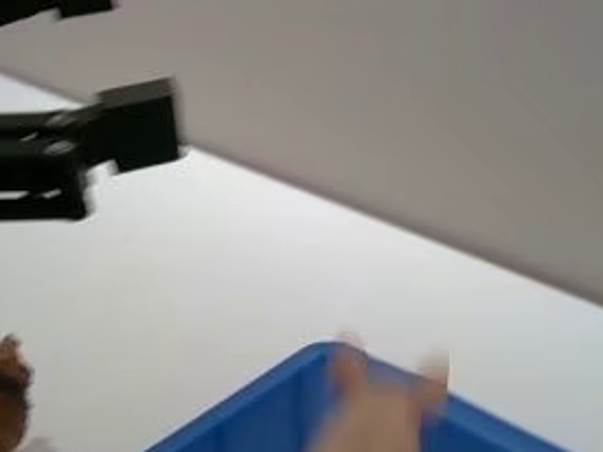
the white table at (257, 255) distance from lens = 58.6 centimeters.
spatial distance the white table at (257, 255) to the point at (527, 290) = 17.8 centimeters.
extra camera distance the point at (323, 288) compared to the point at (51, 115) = 34.9 centimeters.
